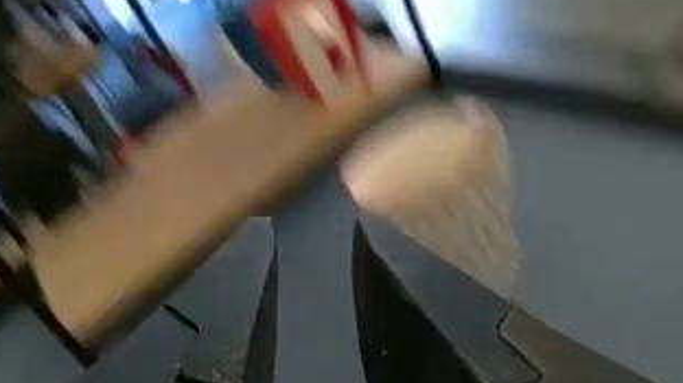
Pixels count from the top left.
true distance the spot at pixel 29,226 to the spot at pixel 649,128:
591 millimeters
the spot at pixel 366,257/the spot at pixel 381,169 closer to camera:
the spot at pixel 366,257
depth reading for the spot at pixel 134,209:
699 millimeters
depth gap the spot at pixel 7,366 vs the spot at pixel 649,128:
114 millimeters
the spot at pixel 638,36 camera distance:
2098 millimeters
